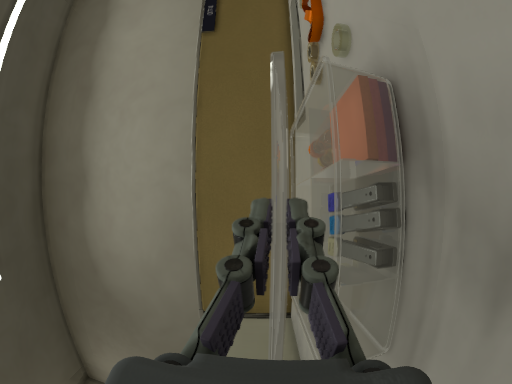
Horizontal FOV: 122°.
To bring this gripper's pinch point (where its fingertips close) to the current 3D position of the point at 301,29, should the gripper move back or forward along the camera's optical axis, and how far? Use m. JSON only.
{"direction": "forward", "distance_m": 0.359}

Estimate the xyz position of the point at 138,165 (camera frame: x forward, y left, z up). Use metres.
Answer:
(1.456, 0.777, 0.175)

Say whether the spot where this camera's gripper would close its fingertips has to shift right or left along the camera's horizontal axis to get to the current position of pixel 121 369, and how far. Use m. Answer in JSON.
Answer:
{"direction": "left", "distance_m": 0.044}

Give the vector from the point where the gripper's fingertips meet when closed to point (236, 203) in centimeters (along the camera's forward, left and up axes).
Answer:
(59.1, 7.3, -1.4)

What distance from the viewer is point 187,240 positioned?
1483 mm

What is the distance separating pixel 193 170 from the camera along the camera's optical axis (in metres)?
0.720

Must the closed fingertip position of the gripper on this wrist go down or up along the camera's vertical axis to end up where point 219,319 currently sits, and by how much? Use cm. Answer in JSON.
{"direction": "down", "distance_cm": 2.0}

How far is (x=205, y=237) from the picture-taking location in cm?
73.7

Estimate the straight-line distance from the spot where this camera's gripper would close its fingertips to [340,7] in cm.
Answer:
29.5

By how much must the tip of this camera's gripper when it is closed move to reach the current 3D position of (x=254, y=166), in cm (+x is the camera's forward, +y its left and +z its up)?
(58.3, 1.8, 9.8)

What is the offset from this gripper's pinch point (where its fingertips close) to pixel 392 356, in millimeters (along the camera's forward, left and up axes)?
(2, -96, -111)

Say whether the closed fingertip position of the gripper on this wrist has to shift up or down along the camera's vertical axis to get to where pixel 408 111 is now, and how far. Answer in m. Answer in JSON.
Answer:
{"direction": "up", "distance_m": 0.079}

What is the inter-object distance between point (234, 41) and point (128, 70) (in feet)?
3.843

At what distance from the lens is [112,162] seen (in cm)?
145.7

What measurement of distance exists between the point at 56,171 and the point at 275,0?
6.324ft

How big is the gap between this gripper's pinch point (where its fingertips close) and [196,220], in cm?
63.2

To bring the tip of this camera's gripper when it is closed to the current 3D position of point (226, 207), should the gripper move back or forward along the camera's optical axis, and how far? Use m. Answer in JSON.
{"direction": "forward", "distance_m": 0.592}

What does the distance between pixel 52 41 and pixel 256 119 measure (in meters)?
2.230

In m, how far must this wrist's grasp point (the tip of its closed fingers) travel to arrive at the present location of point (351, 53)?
0.225

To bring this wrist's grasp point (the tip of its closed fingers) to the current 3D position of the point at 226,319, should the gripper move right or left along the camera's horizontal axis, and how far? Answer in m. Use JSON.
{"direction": "left", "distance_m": 0.023}
